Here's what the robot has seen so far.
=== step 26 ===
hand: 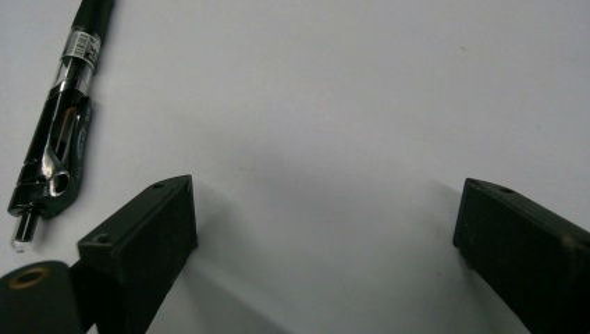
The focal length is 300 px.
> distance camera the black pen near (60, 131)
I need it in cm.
Approximately 10.7 centimeters.
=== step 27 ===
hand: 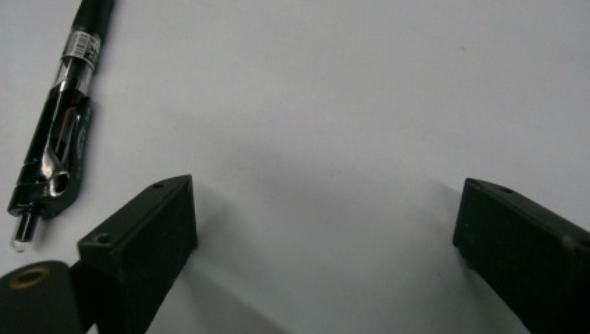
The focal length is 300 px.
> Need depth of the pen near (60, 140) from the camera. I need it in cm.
Approximately 10.5 centimeters.
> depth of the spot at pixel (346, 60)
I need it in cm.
Approximately 13.7 centimeters.
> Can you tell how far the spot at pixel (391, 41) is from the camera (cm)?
Approximately 14.3 centimeters.
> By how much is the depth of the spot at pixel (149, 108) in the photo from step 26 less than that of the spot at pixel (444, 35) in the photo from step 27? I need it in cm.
2.3 centimeters.
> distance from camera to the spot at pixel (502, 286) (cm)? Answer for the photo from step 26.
Approximately 7.0 centimeters.
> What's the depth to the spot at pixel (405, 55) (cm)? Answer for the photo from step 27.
Approximately 13.9 centimeters.
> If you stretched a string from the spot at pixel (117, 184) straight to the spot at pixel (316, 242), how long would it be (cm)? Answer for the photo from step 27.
Approximately 7.3 centimeters.
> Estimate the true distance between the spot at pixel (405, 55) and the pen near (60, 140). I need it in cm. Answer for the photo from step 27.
Approximately 14.4 centimeters.
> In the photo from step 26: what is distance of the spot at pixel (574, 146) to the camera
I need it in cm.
Approximately 11.6 centimeters.
